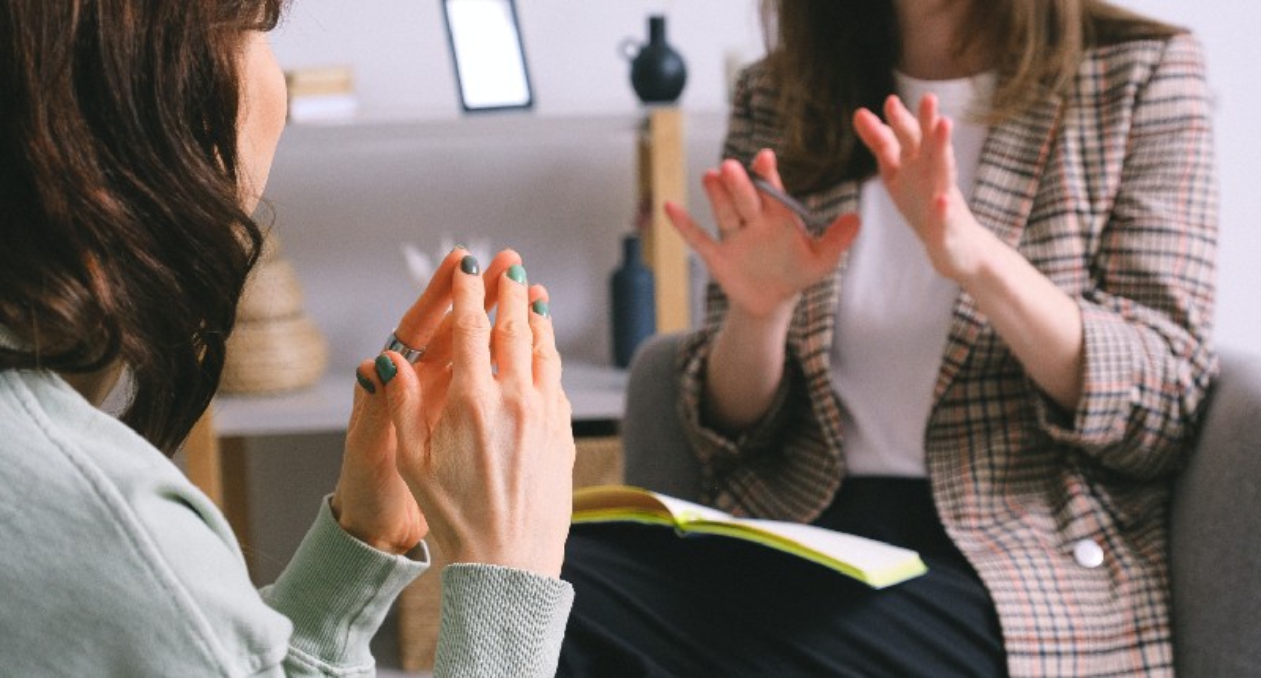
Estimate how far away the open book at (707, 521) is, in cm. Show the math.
Opposite edges: (573, 499), (923, 575)
Real size ~ 31.2 cm
Apparent size = sqrt((923 - 573)**2 + (575 - 499)**2) = 358 px
Focal length ~ 1310 px
Distance = focal length * real size / apparent size = 1310 * 31.2 / 358 = 114.2 cm
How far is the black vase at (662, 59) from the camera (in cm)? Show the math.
Opposite edges: (655, 14), (659, 105)
Real size ~ 15.2 cm
Apparent size = sqrt((659 - 655)**2 + (105 - 14)**2) = 91 px
Distance = focal length * real size / apparent size = 1310 * 15.2 / 91 = 218.8 cm
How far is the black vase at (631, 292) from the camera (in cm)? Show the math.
Opposite edges: (624, 236), (628, 366)
Real size ~ 22.6 cm
Apparent size = sqrt((628 - 624)**2 + (366 - 236)**2) = 130 px
Distance = focal length * real size / apparent size = 1310 * 22.6 / 130 = 227.7 cm
